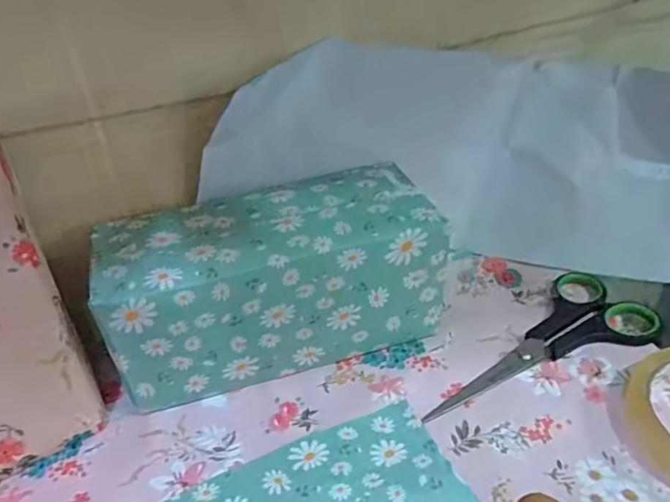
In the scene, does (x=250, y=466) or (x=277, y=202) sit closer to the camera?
(x=250, y=466)

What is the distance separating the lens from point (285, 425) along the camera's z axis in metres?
0.300

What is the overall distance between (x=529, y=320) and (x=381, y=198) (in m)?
0.128

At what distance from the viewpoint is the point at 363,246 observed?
29.4cm

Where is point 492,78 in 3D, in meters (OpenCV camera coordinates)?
(0.103, -0.113, 0.370)

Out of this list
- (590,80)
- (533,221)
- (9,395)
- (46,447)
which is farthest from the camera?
(533,221)

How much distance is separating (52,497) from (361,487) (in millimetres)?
156

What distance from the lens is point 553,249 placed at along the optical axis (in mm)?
406

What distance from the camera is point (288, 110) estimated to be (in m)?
0.325

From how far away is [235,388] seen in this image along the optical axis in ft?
1.046

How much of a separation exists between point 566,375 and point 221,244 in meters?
0.208

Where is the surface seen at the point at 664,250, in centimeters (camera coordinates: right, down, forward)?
(22.0, 0.0, 38.6)

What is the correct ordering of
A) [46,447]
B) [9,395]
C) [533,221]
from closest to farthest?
1. [9,395]
2. [46,447]
3. [533,221]

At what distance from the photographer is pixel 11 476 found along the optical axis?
0.283 meters

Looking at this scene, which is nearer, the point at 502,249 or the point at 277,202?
the point at 277,202

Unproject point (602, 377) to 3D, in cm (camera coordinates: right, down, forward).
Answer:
(14.9, 7.1, 32.0)

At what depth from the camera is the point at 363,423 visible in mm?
296

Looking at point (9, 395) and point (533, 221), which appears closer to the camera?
point (9, 395)

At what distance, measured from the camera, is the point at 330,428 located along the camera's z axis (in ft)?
0.964

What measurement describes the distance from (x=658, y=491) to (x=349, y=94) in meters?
0.262

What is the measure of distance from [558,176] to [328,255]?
0.198 m

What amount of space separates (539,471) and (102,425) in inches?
9.14

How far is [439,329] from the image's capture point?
0.354 m
